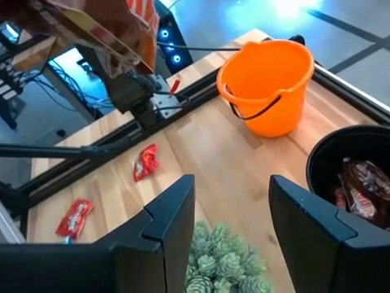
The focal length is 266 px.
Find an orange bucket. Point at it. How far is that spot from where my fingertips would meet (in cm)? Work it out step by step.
Where the fingertips would meet: at (239, 189), depth ≈ 10.9 cm
Orange bucket: at (268, 77), depth ≈ 54.2 cm
Ahead = object depth - fingertip depth = 54.2 - 10.9 = 43.3 cm
Right of the fingertips ≈ 10.1 cm
Down from the fingertips ≈ -15.6 cm
Total distance = √(ahead² + right² + down²) = √(43.3² + 10.1² + (-15.6)²) = 47.1 cm
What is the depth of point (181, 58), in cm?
230.3
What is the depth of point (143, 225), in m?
0.066
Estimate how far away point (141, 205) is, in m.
0.530
